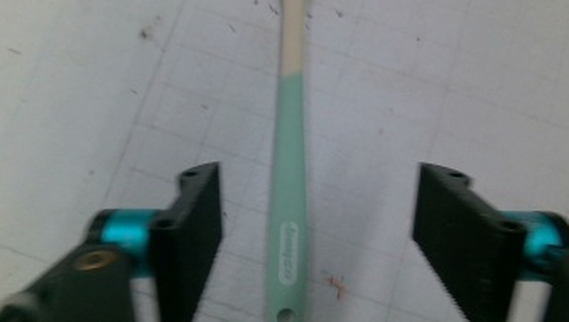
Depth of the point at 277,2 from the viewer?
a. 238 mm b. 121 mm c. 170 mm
c. 170 mm
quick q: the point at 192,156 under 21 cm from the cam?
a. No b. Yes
b. Yes
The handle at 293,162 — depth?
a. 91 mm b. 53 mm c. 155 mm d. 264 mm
c. 155 mm
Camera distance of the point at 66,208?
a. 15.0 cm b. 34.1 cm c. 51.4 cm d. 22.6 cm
a. 15.0 cm
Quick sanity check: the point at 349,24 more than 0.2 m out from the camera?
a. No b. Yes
a. No
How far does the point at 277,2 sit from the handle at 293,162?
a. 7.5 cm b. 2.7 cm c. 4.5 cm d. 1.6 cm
a. 7.5 cm
